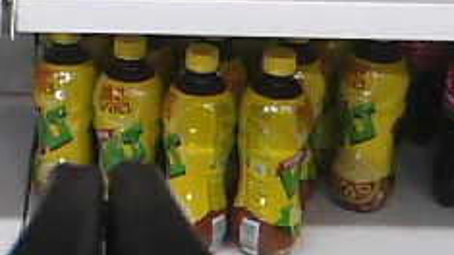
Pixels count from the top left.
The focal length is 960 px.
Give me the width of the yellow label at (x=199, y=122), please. 6.0 cm
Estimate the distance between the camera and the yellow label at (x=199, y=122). 86.1 cm
